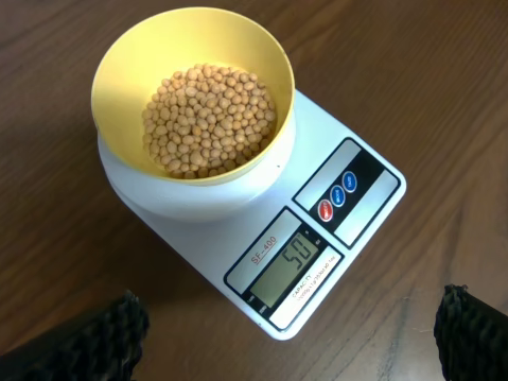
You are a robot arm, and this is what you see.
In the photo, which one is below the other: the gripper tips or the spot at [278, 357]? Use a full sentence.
In the photo, the spot at [278, 357] is below the gripper tips.
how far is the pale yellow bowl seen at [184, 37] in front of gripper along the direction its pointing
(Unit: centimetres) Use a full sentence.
The pale yellow bowl seen at [184, 37] lies ahead of the gripper tips, along the gripper axis, by 18.5 centimetres.
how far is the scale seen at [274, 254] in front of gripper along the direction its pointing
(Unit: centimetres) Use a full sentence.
The scale seen at [274, 254] lies ahead of the gripper tips, along the gripper axis, by 12.5 centimetres.
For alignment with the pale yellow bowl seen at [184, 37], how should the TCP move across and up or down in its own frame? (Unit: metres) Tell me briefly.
Shift 0.075 metres to the left and 0.063 metres up.
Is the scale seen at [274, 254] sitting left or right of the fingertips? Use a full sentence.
Relative to the end effector, the scale seen at [274, 254] falls on the left.
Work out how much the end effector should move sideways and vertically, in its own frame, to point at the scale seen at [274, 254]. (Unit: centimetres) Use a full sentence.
Move the gripper 1.4 centimetres to the left and 7.3 centimetres down.
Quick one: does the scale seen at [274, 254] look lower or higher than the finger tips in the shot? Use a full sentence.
In the shot, the scale seen at [274, 254] appears higher than the finger tips.
